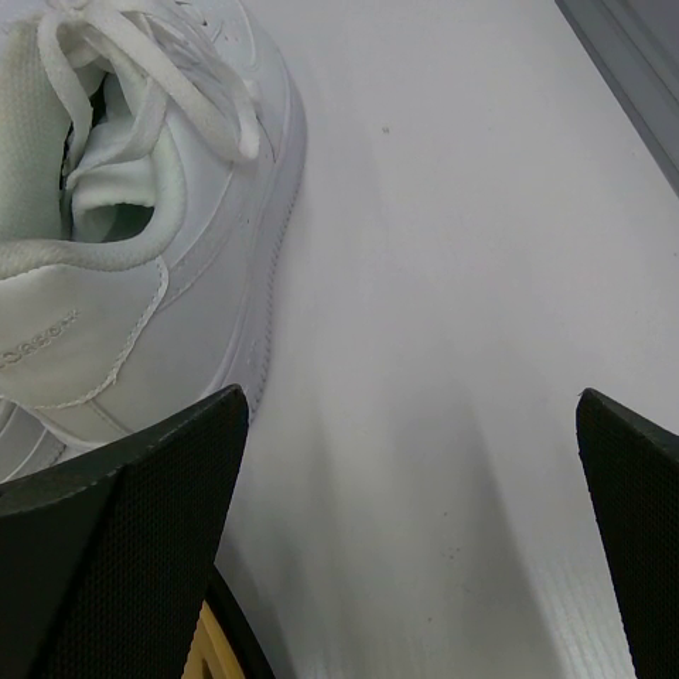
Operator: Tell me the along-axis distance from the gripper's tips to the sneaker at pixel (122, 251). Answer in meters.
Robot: That'd be 0.030 meters.
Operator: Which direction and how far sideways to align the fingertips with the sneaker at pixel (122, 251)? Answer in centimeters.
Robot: 7.7 centimeters to the left, roughly.
